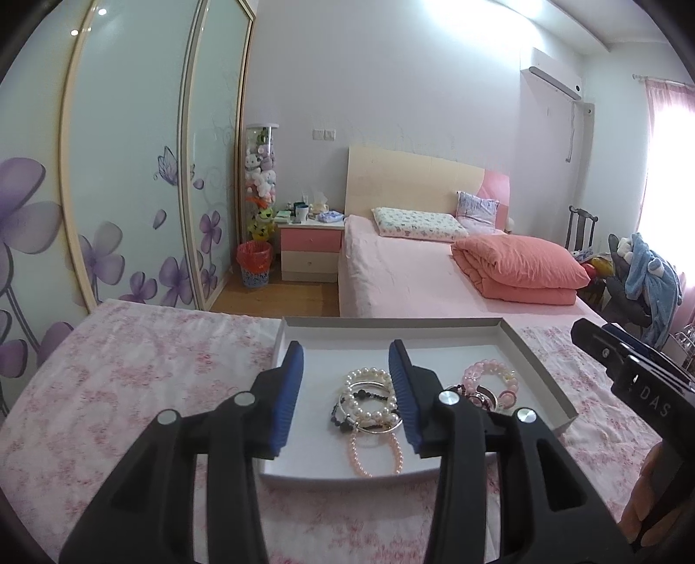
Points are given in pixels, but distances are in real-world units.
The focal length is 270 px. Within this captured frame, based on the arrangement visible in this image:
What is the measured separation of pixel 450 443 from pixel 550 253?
1.47 metres

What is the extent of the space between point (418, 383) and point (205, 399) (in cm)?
24.4

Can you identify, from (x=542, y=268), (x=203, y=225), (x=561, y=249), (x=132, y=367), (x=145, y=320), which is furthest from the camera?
(x=203, y=225)

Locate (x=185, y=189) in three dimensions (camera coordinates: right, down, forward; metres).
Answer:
(-0.852, -0.485, 1.161)

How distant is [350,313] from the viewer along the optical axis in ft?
3.95

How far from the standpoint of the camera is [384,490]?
17.0 cm

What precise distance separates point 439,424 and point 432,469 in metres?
0.14

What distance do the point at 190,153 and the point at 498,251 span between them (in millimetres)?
1640

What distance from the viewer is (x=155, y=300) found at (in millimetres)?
1011

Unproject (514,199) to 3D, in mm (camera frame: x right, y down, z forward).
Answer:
(1620, -801, 2155)

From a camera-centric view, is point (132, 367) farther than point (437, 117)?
No

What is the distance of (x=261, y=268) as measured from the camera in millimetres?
1844

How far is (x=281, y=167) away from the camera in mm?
1958

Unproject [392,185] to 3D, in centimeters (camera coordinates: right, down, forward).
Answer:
(35.3, -75.9, 199.4)

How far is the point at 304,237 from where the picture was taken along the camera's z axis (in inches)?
73.04

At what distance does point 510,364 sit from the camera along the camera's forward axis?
1.028ft

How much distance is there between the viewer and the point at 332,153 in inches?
76.28

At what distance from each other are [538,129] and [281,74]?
2.42m

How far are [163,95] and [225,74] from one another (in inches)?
29.55

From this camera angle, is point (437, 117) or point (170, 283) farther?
point (437, 117)

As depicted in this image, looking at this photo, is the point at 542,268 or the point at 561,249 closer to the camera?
the point at 542,268

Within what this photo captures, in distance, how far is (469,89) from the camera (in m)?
1.69

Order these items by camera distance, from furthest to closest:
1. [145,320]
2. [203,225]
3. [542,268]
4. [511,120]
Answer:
[511,120], [203,225], [542,268], [145,320]
